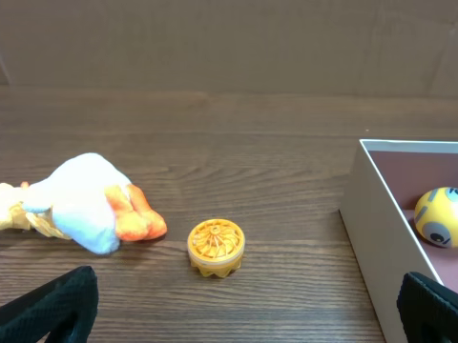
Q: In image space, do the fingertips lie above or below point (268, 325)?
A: above
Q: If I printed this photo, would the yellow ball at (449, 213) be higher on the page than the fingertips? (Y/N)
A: Y
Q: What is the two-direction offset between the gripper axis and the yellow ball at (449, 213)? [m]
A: 0.180 to the right / 0.083 down
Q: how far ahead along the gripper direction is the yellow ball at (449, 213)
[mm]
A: 162
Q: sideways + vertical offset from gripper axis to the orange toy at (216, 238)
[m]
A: 0.030 to the left / 0.103 down
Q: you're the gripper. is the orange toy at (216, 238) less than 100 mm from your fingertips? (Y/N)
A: N
